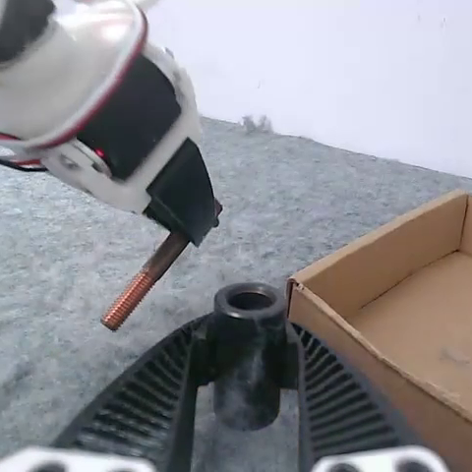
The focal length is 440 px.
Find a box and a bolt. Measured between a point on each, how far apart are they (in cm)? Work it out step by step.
Box: pixel (426, 300), depth: about 24.3 cm
Bolt: pixel (177, 243), depth: about 18.3 cm
Gap across the image: about 12.7 cm
Depth gap = 24.3 - 18.3 = 6.0 cm
Straight-line distance = sqrt(gap across the image^2 + depth gap^2) = sqrt(12.7^2 + 6.0^2) = 14.0 cm
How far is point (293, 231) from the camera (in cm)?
30.9
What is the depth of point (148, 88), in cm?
14.0
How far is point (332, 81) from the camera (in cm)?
44.0
